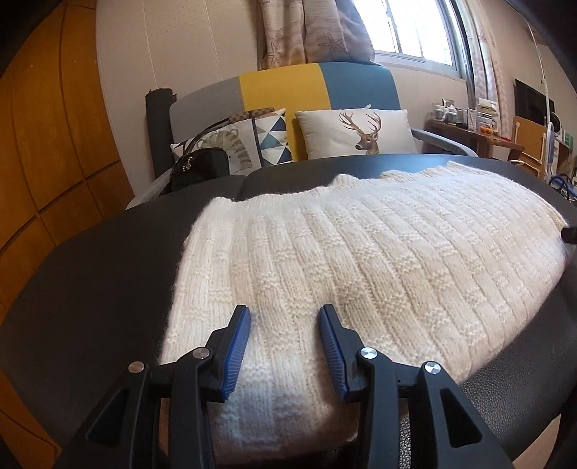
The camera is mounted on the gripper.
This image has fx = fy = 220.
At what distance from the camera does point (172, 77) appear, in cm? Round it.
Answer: 86
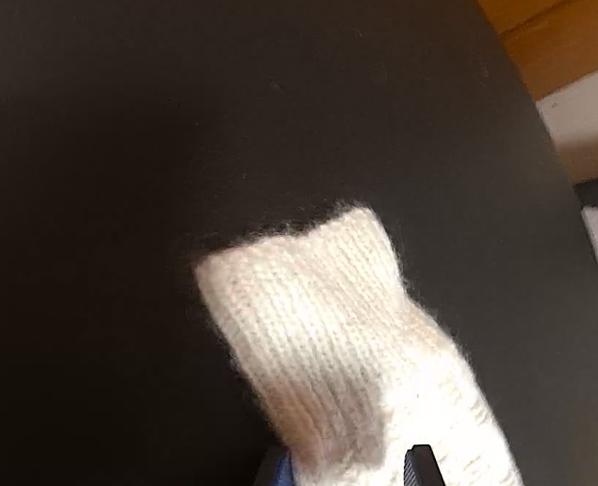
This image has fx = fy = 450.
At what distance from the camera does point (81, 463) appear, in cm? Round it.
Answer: 9
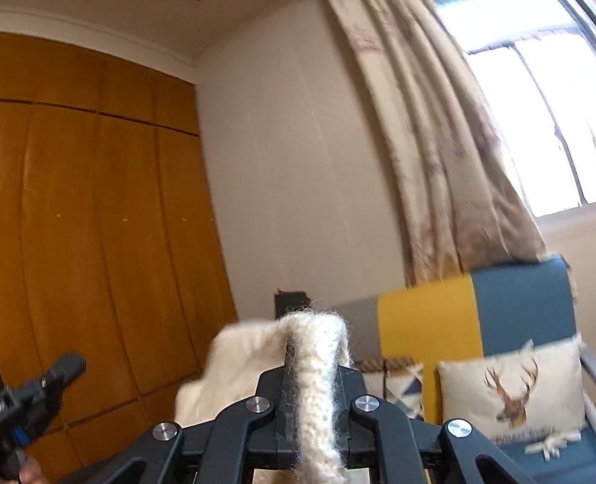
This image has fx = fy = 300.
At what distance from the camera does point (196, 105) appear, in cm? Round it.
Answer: 200
